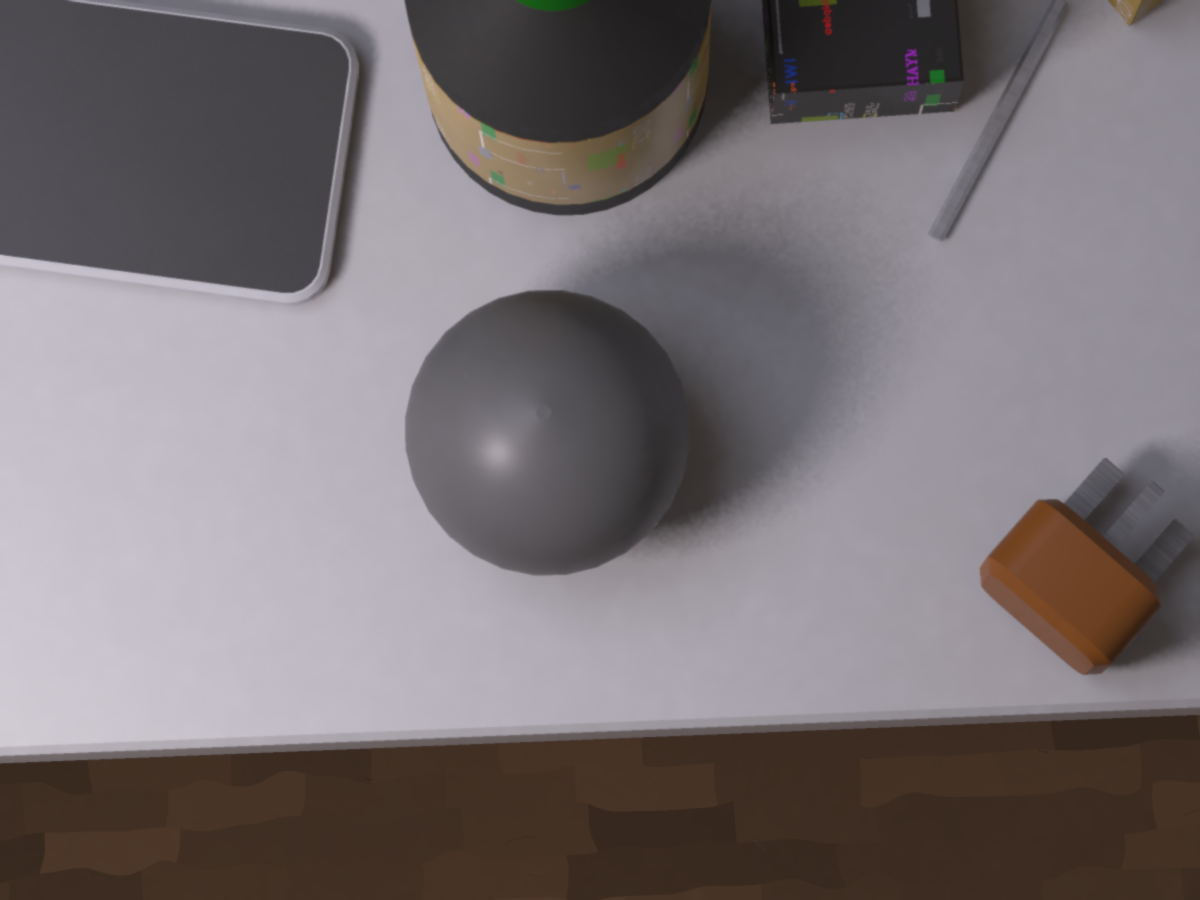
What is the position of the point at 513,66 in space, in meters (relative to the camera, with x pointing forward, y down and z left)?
(0.983, -0.083, 0.019)

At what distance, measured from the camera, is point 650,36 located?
985 mm

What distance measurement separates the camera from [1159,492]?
1.054 metres

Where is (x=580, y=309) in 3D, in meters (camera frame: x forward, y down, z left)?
(1.040, -0.032, 0.004)

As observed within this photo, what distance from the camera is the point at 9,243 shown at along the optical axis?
109.0cm

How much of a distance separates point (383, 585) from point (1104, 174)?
201 mm

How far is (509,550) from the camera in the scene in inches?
40.91

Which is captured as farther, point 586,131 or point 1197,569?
point 1197,569

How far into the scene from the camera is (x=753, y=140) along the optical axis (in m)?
1.099

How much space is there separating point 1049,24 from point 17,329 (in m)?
0.261

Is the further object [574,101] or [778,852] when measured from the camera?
[778,852]

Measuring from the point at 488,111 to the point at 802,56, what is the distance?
0.102 metres

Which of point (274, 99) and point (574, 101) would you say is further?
point (274, 99)

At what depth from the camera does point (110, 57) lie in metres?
1.095

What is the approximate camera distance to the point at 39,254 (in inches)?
42.88

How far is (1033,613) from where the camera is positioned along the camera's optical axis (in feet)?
3.441

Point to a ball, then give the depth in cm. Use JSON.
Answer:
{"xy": [547, 432], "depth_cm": 102.3}

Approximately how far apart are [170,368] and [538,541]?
11.5 cm
